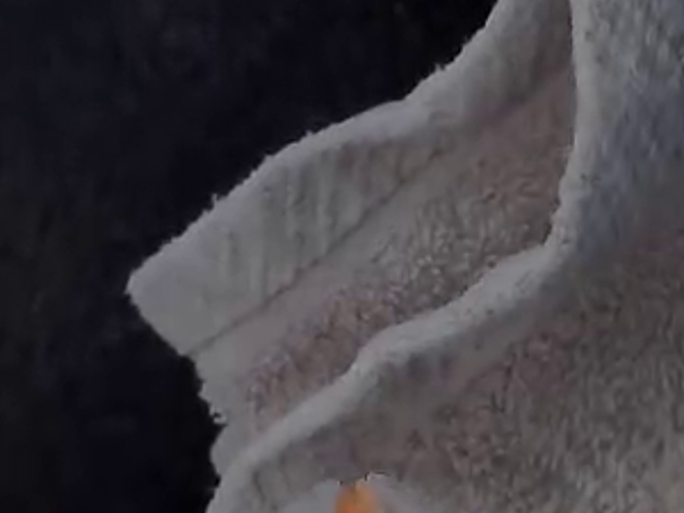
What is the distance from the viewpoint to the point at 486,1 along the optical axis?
0.24 meters

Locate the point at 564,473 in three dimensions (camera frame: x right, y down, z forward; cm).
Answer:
(3.3, 3.2, 18.4)

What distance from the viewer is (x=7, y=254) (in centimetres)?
32.9

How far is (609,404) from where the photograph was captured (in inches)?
7.23

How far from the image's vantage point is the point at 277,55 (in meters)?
0.28

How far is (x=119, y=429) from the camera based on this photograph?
0.895 ft

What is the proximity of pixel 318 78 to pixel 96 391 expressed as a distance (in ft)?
0.28

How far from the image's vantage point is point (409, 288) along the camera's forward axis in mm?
201

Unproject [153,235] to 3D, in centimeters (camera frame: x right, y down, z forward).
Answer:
(-4.3, -0.5, 28.8)

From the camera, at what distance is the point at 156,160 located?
0.30 m

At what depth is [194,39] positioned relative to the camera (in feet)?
1.00

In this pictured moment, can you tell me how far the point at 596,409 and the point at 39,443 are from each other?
0.508ft

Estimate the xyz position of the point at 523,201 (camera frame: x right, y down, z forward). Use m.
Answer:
(0.028, -0.009, 0.194)

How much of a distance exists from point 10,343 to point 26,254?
2.5 centimetres

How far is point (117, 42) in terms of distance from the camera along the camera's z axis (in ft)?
1.08

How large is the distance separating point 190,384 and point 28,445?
0.06m

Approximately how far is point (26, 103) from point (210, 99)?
0.08 m
